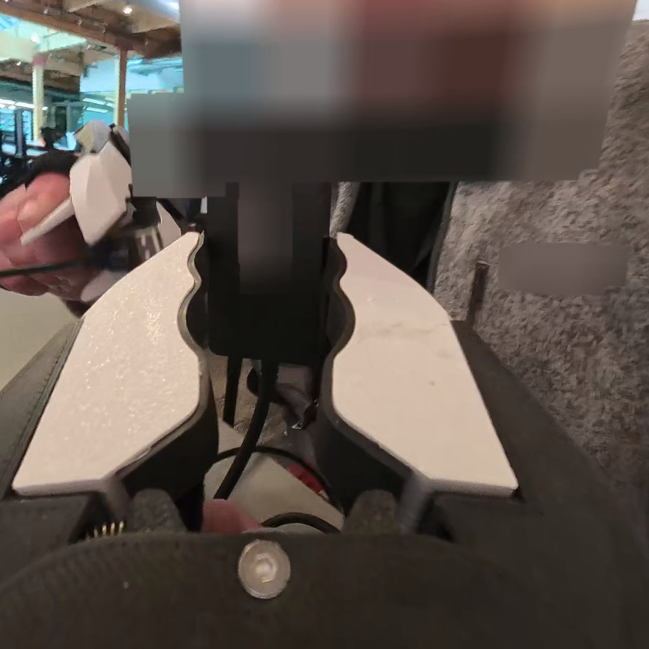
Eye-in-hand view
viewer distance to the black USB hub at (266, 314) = 0.13 metres
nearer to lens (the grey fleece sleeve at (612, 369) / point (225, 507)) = point (225, 507)
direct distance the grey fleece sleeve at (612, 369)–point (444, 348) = 0.23 metres
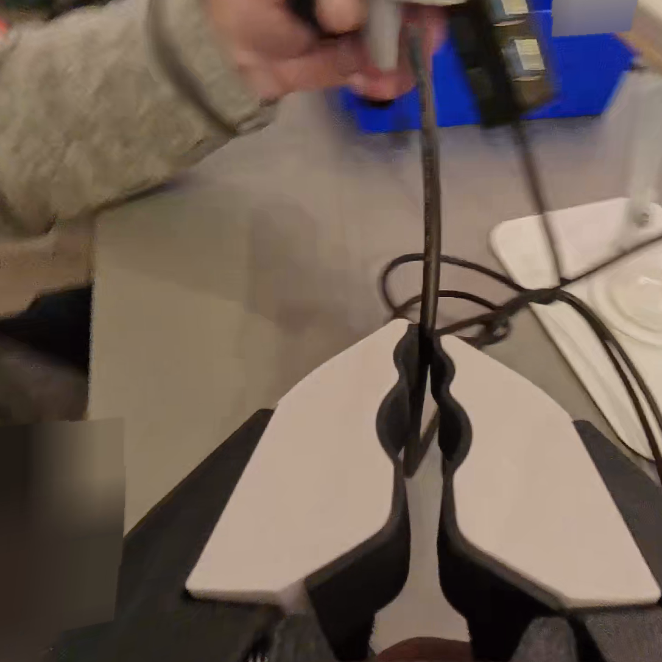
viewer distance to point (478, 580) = 0.07 metres
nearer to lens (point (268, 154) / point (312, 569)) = point (312, 569)
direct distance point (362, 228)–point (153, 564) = 0.35 metres
